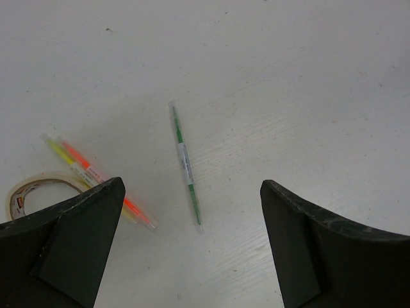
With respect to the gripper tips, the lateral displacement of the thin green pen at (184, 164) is 0.5 in to the left.
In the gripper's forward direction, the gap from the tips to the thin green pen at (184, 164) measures 3.7 in.
